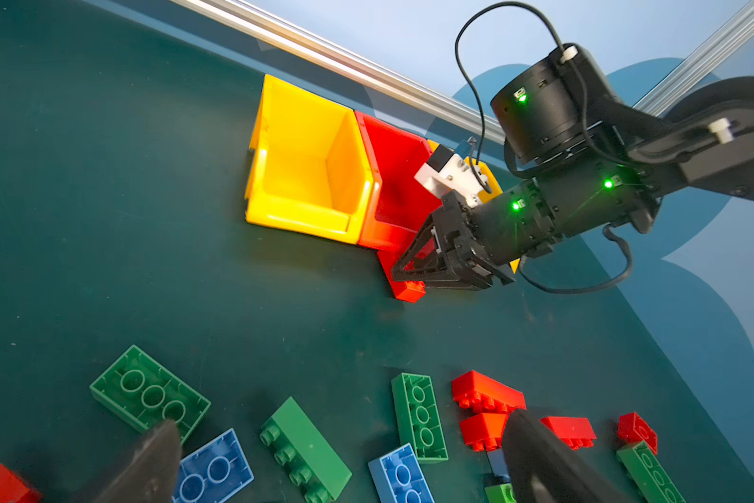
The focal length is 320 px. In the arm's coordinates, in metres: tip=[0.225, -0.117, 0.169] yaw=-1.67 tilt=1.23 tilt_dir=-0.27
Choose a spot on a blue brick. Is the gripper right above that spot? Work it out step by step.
Blue brick: at (213, 474)
Spot straight below the gripper: (231, 490)
Offset right in the image ≈ -0.012 m
Offset up in the image ≈ 0.008 m
Image right, in the arm's axes = (cos(yaw), sin(yaw)) = (cos(-1.67), sin(-1.67)) = (-0.099, -0.995)
Image up, in the arm's axes = (-sin(yaw), cos(yaw)) = (0.995, -0.099)
Move = offset right × image right + offset up × image up = -0.012 × (-0.099, -0.995) + 0.008 × (0.995, -0.099) = (0.009, 0.011) m
Goal = tip + move = (0.225, -0.117) + (0.009, 0.011) = (0.234, -0.106) m
Length of the move = √(0.009² + 0.011²) = 0.014 m
Lined up (within 0.02 m)? 0.014 < 0.02, so yes
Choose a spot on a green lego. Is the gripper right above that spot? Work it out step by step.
Green lego: at (413, 394)
Spot straight below the gripper: (231, 490)
Offset right in the image ≈ 0.150 m
Offset up in the image ≈ 0.070 m
Image right, in the arm's axes = (cos(yaw), sin(yaw)) = (cos(-1.67), sin(-1.67)) = (-0.099, -0.995)
Image up, in the arm's axes = (-sin(yaw), cos(yaw)) = (0.995, -0.099)
Move = offset right × image right + offset up × image up = 0.150 × (-0.099, -0.995) + 0.070 × (0.995, -0.099) = (0.055, -0.156) m
Goal = tip + move = (0.225, -0.117) + (0.055, -0.156) = (0.280, -0.273) m
Length of the move = √(0.055² + (-0.156)²) = 0.165 m
Lined up (within 0.02 m)? 0.165 ≥ 0.02, so no
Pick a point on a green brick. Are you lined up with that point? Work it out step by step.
Green brick: at (137, 388)
Spot straight below the gripper: (231, 490)
Offset right in the image ≈ -0.067 m
Offset up in the image ≈ 0.049 m
Image right, in the arm's axes = (cos(yaw), sin(yaw)) = (cos(-1.67), sin(-1.67)) = (-0.099, -0.995)
Image up, in the arm's axes = (-sin(yaw), cos(yaw)) = (0.995, -0.099)
Move = offset right × image right + offset up × image up = -0.067 × (-0.099, -0.995) + 0.049 × (0.995, -0.099) = (0.055, 0.062) m
Goal = tip + move = (0.225, -0.117) + (0.055, 0.062) = (0.280, -0.055) m
Length of the move = √(0.055² + 0.062²) = 0.083 m
Lined up (within 0.02 m)? 0.083 ≥ 0.02, so no
